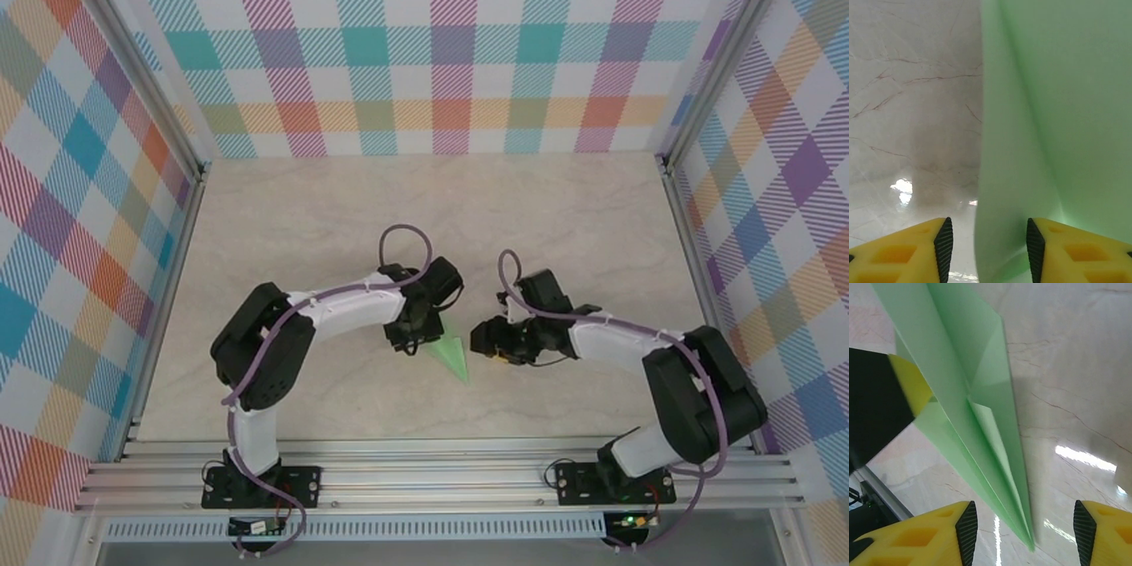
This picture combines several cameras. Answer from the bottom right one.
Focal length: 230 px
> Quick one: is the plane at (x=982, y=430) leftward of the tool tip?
yes
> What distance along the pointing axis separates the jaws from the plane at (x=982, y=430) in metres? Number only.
0.063
